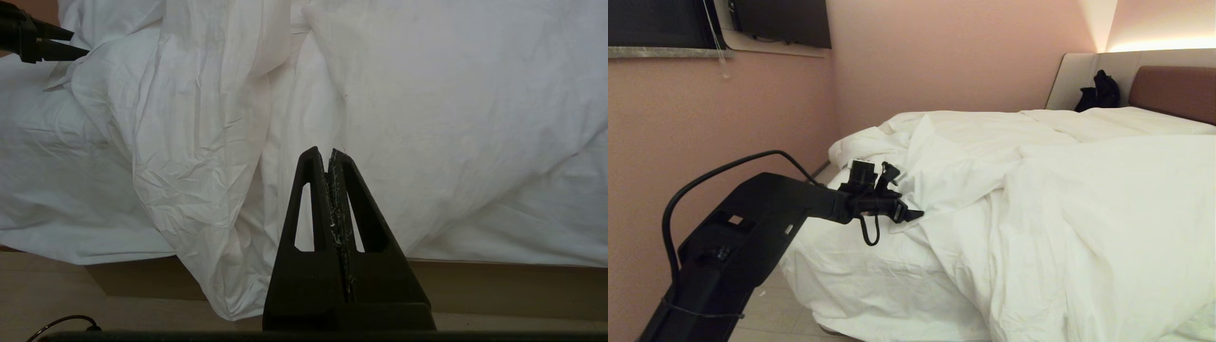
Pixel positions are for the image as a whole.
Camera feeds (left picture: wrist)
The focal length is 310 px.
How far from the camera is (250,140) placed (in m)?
0.34

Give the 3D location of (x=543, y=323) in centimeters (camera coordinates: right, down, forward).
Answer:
(54.0, 34.0, 68.7)

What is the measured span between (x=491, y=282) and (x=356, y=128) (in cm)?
50.6

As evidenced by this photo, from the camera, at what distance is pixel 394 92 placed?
347 millimetres

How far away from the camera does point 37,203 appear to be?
0.52 meters

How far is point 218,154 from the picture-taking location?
0.33 metres

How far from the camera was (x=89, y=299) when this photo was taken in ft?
2.65

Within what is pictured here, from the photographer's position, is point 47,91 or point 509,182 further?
point 47,91

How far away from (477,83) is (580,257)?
329 mm

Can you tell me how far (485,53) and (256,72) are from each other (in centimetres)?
26.8

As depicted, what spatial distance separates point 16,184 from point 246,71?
473mm

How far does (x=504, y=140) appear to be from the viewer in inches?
13.34

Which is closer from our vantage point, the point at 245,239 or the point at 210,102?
the point at 210,102

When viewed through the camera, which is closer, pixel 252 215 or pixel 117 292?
pixel 252 215

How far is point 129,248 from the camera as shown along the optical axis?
54.6 cm

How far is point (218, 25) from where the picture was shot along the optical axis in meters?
0.35

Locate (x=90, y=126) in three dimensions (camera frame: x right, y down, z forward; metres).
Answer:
(-0.317, -0.070, 0.449)

